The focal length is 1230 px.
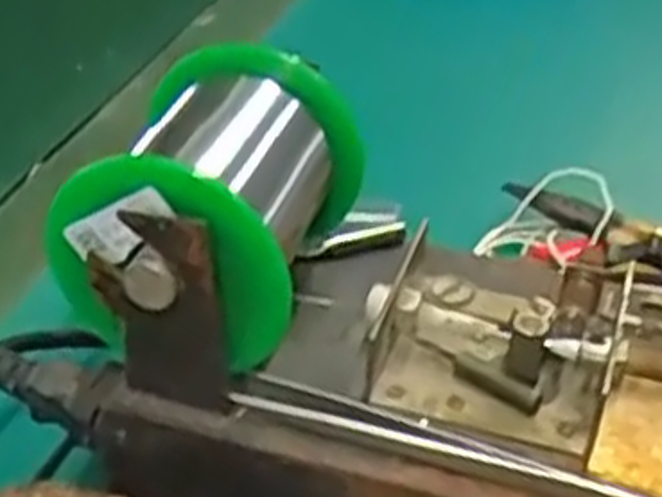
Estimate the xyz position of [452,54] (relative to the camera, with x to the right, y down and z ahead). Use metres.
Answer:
(0.093, -0.148, 0.957)

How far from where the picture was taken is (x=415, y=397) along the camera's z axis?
35.0 cm

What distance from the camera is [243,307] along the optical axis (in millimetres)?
329

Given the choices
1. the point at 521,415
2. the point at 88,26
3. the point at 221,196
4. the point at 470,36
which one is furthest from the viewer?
the point at 470,36

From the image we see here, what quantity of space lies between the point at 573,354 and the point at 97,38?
0.381 meters

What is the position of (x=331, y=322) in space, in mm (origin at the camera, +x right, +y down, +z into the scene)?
(0, 23, 376)

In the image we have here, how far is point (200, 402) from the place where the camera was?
341 millimetres

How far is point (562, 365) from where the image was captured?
0.355 metres

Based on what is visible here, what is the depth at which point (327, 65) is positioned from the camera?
0.997m

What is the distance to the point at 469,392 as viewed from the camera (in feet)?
1.148

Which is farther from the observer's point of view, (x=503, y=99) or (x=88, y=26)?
(x=503, y=99)

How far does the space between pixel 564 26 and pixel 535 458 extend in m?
0.635

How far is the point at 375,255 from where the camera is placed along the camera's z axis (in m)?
0.408

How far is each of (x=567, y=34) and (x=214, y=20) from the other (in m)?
0.328

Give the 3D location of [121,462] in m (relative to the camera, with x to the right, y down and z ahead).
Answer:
(-0.061, 0.062, 0.352)

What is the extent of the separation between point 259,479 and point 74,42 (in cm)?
36.9

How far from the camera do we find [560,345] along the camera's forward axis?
35.3 cm

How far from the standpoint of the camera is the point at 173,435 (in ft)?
1.118

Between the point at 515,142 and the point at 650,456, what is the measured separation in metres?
0.724

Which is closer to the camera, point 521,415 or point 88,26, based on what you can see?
point 521,415

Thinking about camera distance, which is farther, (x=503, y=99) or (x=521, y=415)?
(x=503, y=99)

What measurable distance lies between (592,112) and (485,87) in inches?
3.70

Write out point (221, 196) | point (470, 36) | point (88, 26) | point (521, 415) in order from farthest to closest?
point (470, 36) > point (88, 26) > point (521, 415) > point (221, 196)
